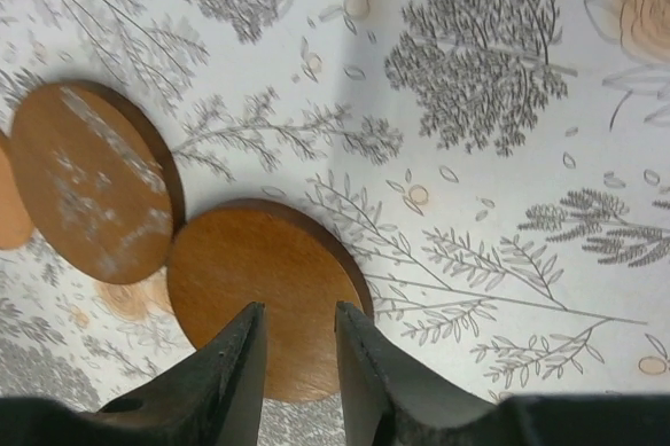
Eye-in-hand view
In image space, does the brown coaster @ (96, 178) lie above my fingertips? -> Yes.
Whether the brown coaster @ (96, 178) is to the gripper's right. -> No
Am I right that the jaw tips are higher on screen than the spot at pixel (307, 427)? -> Yes.
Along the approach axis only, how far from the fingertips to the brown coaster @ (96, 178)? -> 10.5 cm in the pointing direction.
